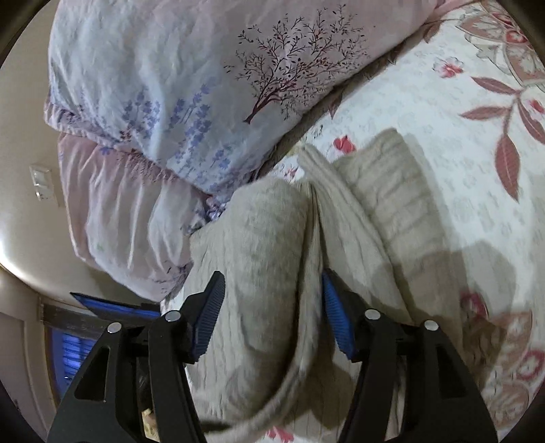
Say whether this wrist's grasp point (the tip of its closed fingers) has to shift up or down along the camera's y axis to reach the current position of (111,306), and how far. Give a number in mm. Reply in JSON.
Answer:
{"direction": "down", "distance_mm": 391}

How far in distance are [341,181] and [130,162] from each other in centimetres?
29.2

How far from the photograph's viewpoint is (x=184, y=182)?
294 mm

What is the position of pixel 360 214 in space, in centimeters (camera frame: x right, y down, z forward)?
(4.9, -0.5, 10.9)

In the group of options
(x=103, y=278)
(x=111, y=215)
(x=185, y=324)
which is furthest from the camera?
(x=103, y=278)

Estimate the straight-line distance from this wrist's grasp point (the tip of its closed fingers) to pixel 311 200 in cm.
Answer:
5.8

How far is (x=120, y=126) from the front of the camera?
185mm

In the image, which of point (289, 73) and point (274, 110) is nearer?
point (289, 73)

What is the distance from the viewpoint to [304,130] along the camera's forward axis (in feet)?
0.678

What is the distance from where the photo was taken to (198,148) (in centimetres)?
21.1

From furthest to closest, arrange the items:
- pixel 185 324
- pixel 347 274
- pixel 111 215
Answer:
pixel 111 215
pixel 347 274
pixel 185 324

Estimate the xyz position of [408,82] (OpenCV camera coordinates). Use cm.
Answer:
(10.7, -10.9, 11.1)

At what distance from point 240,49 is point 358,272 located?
17.4 cm

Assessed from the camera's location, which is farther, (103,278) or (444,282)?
(103,278)

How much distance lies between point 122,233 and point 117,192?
83 millimetres

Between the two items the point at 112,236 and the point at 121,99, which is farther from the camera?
the point at 112,236

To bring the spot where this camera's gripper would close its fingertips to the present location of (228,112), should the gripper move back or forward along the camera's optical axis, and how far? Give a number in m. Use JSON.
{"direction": "forward", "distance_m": 0.045}

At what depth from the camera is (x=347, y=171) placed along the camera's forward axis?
127 mm

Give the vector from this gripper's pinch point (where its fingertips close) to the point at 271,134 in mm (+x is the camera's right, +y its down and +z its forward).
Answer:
(-1, -127, 74)

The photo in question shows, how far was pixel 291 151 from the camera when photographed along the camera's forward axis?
21.9 centimetres

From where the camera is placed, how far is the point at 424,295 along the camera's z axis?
0.077 meters

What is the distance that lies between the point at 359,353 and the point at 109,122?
0.309 meters

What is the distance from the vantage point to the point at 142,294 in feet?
1.614

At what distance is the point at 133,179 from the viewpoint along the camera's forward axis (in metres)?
0.262

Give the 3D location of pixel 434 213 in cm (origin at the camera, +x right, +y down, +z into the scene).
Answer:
(8.5, -0.5, 8.6)

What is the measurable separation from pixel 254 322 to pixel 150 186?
0.864 ft

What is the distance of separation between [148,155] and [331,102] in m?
0.226
